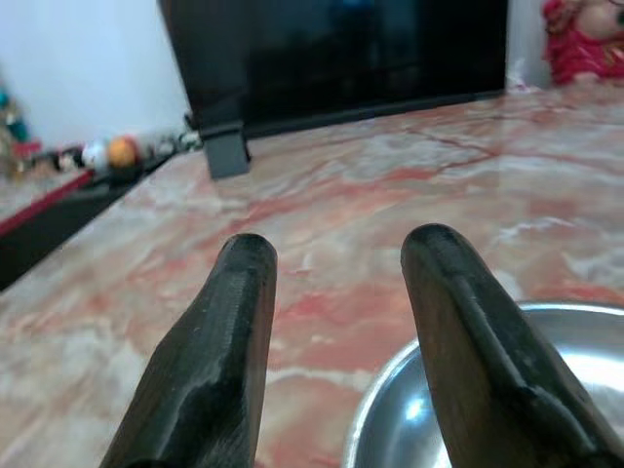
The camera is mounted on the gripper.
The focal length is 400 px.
> Is the bowl at (x=585, y=341) or the point at (x=575, y=236) the nearer one?
The bowl at (x=585, y=341) is in front.
> Does the point at (x=409, y=126) sit beyond the 37 cm mark from the camera?
yes
> Quick one: depth of the point at (x=217, y=210)?
Approximately 52.9 cm.
> Tell me the distance from the viewpoint to the point at (x=593, y=171).
About 42.0 cm.
> Depth to the point at (x=135, y=341), please.
It's about 30.5 cm away.
> How far into the scene is the point at (x=319, y=286), counting from the camera?
Somewhere near 32.4 cm.
